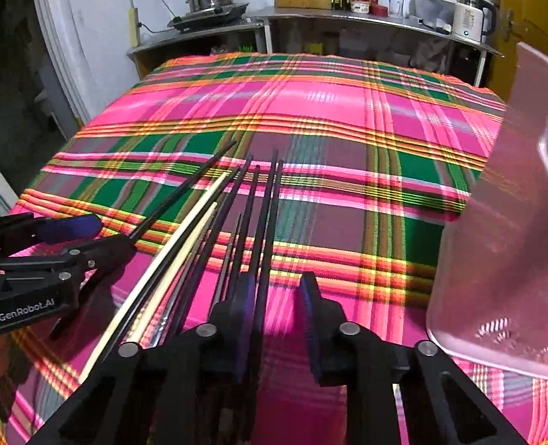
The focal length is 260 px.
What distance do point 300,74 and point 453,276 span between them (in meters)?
0.344

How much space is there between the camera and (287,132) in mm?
234

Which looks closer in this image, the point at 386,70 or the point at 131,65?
the point at 386,70

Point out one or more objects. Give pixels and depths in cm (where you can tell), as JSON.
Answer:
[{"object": "black chopstick", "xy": [270, 219], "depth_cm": 17.7}, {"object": "pink utensil holder", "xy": [528, 249]}]

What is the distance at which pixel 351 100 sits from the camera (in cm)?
26.9

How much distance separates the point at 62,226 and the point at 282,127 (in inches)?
8.47

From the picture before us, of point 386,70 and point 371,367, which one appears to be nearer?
point 371,367

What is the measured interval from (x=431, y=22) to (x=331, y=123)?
1.270 m

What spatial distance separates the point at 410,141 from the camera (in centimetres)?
22.1

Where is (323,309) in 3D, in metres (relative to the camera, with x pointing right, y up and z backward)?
(0.019, -0.034, -0.096)

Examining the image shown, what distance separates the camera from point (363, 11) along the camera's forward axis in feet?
2.974

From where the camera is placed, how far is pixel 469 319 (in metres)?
0.090

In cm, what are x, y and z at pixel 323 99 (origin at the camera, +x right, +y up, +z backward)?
(5.8, 14.1, -27.1)

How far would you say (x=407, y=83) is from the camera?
0.325 metres

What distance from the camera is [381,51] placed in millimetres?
1092

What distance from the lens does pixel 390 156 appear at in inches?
8.08

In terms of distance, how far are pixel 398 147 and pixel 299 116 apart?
0.340 ft

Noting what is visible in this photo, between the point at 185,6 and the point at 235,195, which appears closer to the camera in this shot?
the point at 235,195
